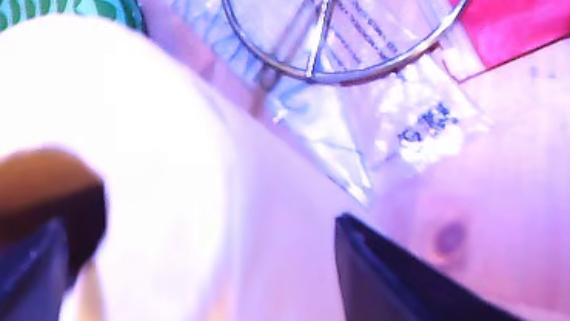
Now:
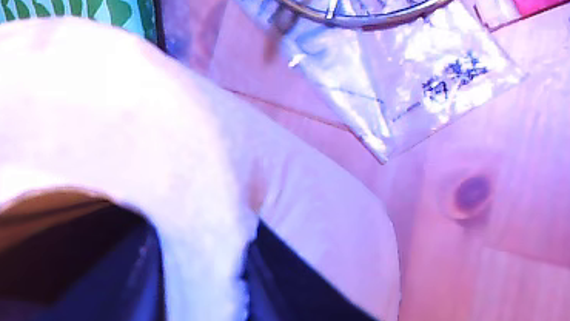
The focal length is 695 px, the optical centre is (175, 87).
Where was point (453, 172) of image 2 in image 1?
[431, 218]
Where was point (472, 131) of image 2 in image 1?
[446, 179]
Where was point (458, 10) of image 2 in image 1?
[427, 64]
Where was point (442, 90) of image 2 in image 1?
[417, 139]
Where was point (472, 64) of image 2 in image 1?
[443, 114]
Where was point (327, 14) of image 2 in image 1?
[307, 72]
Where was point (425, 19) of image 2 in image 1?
[398, 73]
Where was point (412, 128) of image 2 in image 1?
[390, 178]
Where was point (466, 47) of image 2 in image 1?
[436, 98]
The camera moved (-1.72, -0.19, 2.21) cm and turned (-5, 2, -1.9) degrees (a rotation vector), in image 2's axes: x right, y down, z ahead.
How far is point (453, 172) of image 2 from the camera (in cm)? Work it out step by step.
Match in image 1: (431, 218)
Lens distortion: small
Corrected for the turn = (431, 218) rotated by (5, -2, 1.9) degrees = (397, 163)
Disparity in x = 397 - 453 = -56 px
Pixels from centre = 397 - 175 = 222 px
Depth = (focal length * move right - pixels from centre * move ahead) / disparity = (695 * (-1.72) - 222 * 2.21) / (-56) = (-1195.4 - 490.62) / (-56) = -1686.02 / (-56) = 30.1 cm
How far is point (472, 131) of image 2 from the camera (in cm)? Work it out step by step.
Match in image 1: (446, 179)
Lens distortion: small
Corrected for the turn = (446, 179) rotated by (5, -2, 1.9) degrees = (414, 125)
Disparity in x = 414 - 472 = -58 px
Pixels from centre = 414 - 175 = 239 px
Depth = (focal length * move right - pixels from centre * move ahead) / disparity = (695 * (-1.72) - 239 * 2.21) / (-58) = (-1195.4 - 528.19) / (-58) = -1723.59 / (-58) = 29.7 cm
